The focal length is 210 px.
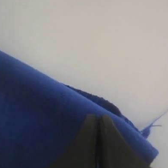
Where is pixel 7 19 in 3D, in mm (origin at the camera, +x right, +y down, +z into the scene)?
(-66, -56, 189)

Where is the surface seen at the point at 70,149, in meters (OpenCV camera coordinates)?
(-0.005, 0.025, 0.082)

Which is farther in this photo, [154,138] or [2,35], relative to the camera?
[2,35]

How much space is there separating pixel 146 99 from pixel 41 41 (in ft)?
0.32

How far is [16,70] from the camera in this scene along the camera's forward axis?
0.16m

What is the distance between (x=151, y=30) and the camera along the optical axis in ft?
0.52

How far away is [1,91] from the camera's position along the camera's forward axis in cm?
16.1

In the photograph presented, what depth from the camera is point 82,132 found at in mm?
96

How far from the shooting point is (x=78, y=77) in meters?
0.17

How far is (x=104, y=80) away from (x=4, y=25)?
0.10 metres

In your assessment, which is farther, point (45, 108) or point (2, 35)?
point (2, 35)

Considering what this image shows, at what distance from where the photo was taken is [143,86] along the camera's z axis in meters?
0.15

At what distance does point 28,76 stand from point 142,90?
0.274 ft

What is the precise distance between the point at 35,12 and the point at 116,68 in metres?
0.09

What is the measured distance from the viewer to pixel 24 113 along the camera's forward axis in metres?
0.15

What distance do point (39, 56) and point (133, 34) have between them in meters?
0.08

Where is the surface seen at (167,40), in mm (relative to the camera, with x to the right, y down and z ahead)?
(62, -32, 154)

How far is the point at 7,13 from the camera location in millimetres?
190

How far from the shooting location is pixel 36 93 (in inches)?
5.94

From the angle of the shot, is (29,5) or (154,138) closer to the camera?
(154,138)
